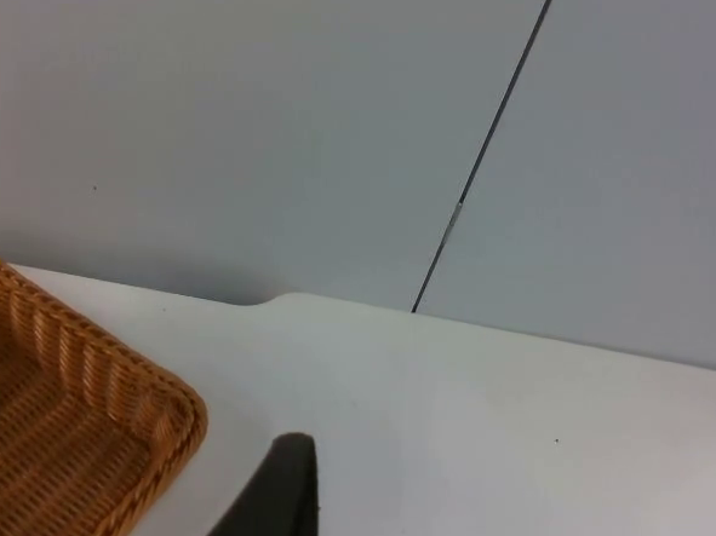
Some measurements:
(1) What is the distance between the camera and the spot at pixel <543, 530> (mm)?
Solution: Around 571 mm.
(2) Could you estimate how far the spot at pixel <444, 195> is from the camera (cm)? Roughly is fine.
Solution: Around 58 cm.
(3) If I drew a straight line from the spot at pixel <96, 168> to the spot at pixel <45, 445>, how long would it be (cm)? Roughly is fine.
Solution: Around 21 cm.
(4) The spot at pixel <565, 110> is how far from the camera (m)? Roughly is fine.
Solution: Around 0.52 m.
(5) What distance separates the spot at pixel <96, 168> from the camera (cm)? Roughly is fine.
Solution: Around 57 cm.
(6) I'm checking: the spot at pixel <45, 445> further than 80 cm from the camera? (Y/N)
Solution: N.
